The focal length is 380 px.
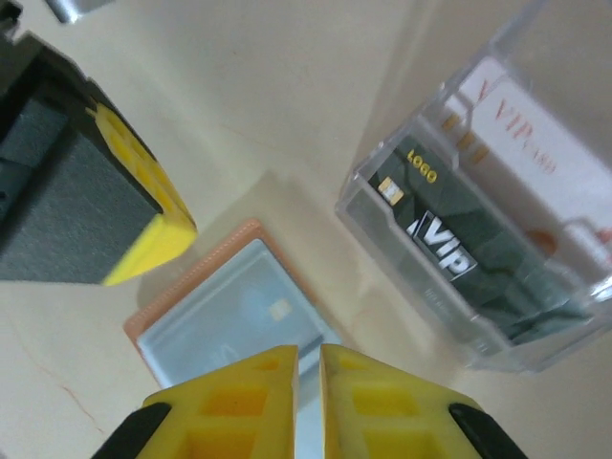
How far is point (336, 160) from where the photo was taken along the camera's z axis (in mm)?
202

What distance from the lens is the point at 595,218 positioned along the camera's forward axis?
0.425 feet

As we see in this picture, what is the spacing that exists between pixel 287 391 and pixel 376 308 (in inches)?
5.13

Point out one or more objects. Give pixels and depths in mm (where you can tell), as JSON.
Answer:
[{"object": "clear box", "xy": [411, 288]}, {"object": "dark card", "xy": [459, 259], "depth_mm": 155}]

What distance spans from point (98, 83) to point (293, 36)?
0.130 metres

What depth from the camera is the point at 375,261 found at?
192mm

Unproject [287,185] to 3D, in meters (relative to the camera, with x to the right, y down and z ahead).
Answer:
(-0.009, -0.024, 0.207)

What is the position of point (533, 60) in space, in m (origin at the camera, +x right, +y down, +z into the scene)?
(0.112, -0.083, 0.182)

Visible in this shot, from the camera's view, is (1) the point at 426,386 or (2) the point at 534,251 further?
(2) the point at 534,251

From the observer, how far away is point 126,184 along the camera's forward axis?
0.376 ft

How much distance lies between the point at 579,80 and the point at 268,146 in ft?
0.513

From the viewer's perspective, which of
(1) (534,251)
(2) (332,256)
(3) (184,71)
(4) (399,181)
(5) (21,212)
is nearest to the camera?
(5) (21,212)

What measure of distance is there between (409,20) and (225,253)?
0.522ft

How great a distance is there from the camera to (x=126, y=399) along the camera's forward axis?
220 mm

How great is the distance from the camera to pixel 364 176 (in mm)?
170

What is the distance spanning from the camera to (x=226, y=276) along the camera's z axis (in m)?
0.202

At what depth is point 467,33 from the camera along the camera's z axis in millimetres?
190

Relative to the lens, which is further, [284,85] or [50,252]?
[284,85]
